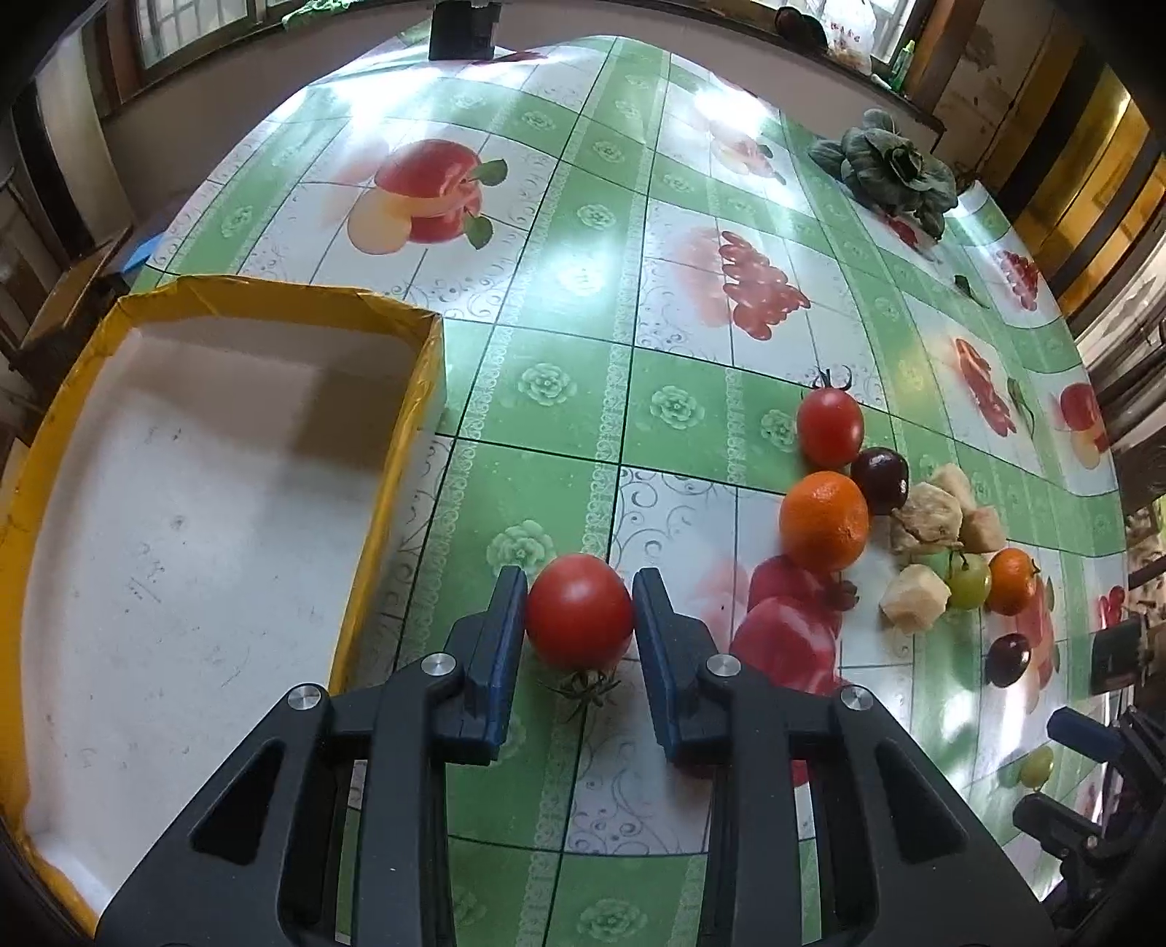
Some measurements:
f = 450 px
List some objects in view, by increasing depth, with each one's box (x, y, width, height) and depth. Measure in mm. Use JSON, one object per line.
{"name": "beige food chunk", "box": [880, 564, 70, 69], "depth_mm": 132}
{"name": "orange fruit", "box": [778, 471, 92, 103], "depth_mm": 134}
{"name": "beige food chunk", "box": [890, 482, 73, 72], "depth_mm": 143}
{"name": "dark purple grape", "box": [850, 447, 59, 68], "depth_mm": 154}
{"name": "beige food chunk", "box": [928, 463, 49, 53], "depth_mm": 168}
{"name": "green leaf", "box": [463, 212, 30, 37], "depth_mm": 202}
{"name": "green leaf", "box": [465, 159, 43, 27], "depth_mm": 209}

